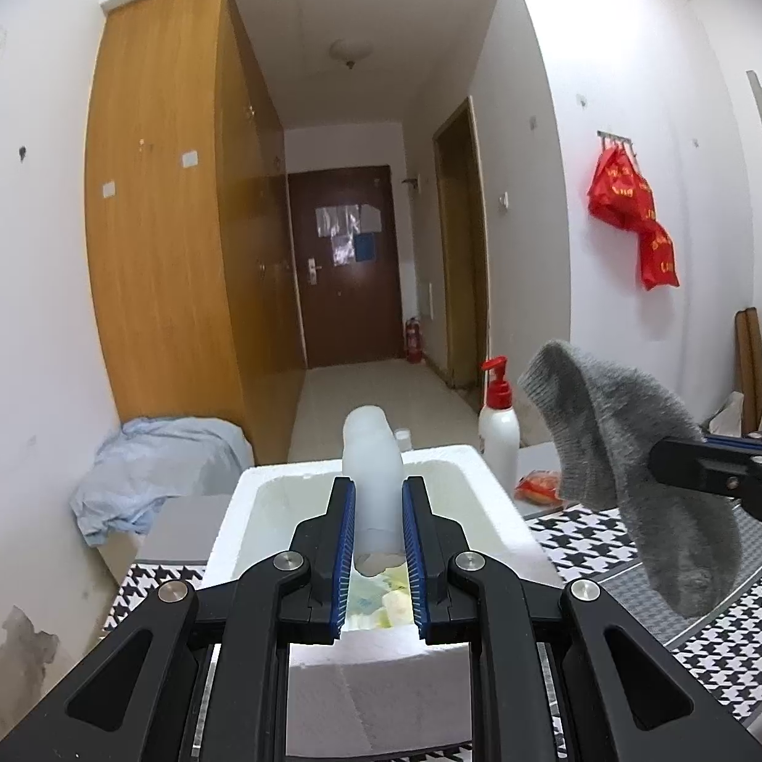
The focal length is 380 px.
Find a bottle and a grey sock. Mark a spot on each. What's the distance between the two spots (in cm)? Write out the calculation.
Bottle: at (499, 429), depth ≈ 37.6 cm
Grey sock: at (605, 412), depth ≈ 12.3 cm
Offset across the image ≈ 5.2 cm
Depth offset = 37.6 − 12.3 = 25.3 cm
Straight-line distance = √(offset across the image² + depth offset²) = √(5.2² + 25.3²) = 25.8 cm
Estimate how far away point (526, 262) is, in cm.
158.4
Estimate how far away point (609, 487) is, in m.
0.127
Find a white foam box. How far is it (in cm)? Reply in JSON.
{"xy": [375, 693], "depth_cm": 12.7}
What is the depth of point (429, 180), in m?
2.778
